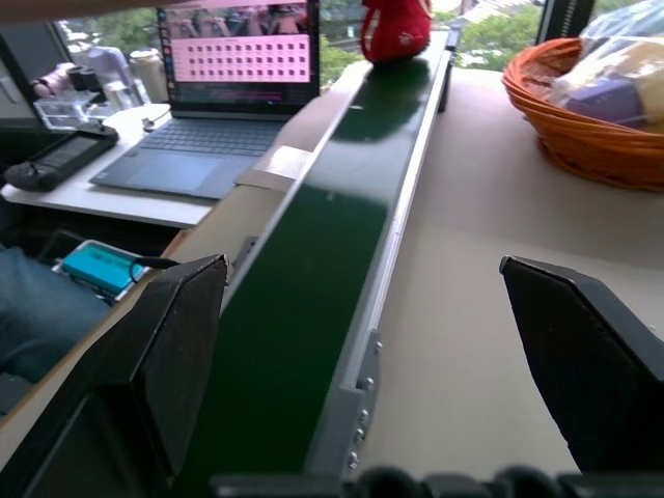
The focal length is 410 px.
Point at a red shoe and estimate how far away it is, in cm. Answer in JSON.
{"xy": [402, 33], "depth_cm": 47.8}
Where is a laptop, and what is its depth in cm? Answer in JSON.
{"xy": [241, 57], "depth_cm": 76.1}
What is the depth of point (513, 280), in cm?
10.1
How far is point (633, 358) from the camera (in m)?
0.062
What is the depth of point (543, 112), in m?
0.376
